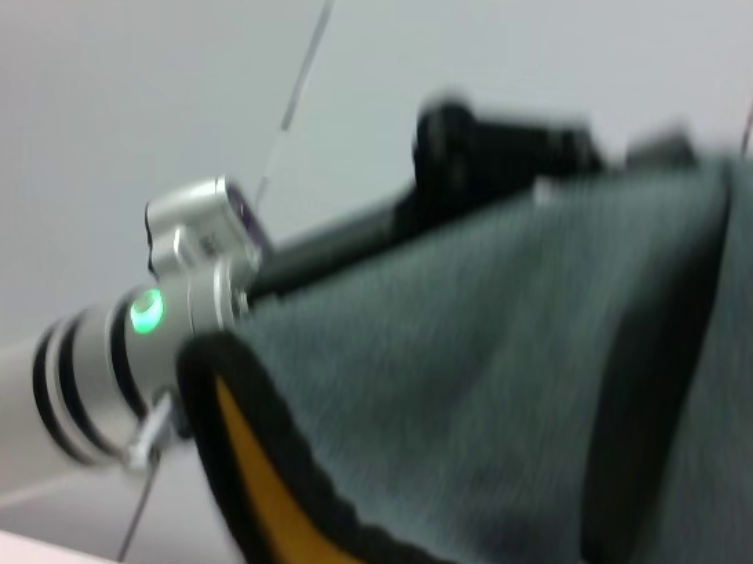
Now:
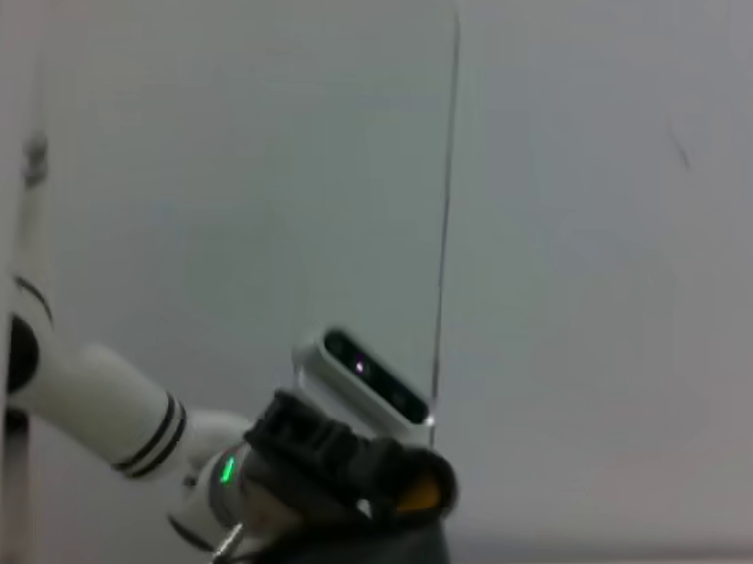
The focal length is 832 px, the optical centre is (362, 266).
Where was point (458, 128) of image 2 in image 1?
[330, 32]
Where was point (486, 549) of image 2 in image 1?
[189, 561]
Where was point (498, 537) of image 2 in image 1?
[210, 549]
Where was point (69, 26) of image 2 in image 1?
out of view
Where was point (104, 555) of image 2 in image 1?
out of view
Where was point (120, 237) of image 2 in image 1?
out of view
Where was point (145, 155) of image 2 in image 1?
out of view
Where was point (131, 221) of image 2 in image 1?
out of view
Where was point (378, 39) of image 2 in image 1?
out of view
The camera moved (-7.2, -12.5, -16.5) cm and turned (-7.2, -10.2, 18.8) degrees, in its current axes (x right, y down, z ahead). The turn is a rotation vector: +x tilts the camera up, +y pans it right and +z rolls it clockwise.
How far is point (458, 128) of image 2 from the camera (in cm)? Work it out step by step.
Match in image 1: (330, 32)
Lens distortion: small
Corrected for the turn = (330, 32) rotated by (7.2, 10.2, -18.8) degrees = (383, -85)
Disparity in y = -85 - 128 = -213 px
Pixels from centre = -85 - 266 = -351 px
Depth = (focal length × move down - pixels from centre × move ahead) / disparity = (832 × (-12.5) - (-351) × (-16.5)) / (-213) = (-10400 - 5791.5) / (-213) = -16191.5 / (-213) = 76.0 cm
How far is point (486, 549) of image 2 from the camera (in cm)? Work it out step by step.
Match in image 1: (189, 561)
Lens distortion: small
Corrected for the turn = (189, 561) rotated by (7.2, 10.2, -18.8) degrees = (423, 461)
Disparity in y = 461 - 549 = -88 px
Pixels from centre = 461 - 266 = 195 px
Depth = (focal length × move down - pixels from centre × move ahead) / disparity = (832 × (-12.5) - 195 × (-16.5)) / (-88) = (-10400 - (-3217.5)) / (-88) = -7182.5 / (-88) = 81.6 cm
